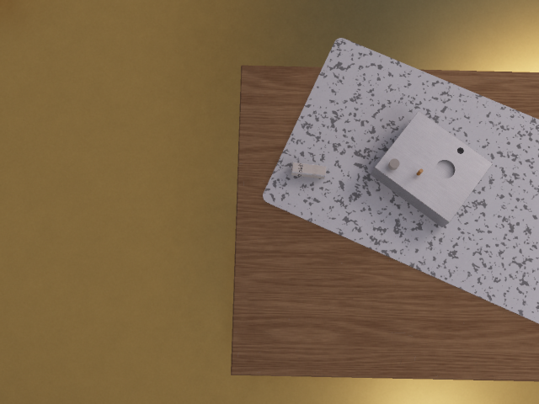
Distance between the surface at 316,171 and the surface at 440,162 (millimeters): 201
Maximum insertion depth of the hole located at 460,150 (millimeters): 14
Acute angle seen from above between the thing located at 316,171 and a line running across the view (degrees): 7
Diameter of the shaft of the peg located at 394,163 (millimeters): 16
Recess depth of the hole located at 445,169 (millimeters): 8
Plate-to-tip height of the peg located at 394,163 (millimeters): 12
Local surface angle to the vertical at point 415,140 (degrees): 90
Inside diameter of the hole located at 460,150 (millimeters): 11
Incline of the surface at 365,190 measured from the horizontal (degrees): 0
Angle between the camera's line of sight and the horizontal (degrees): 77
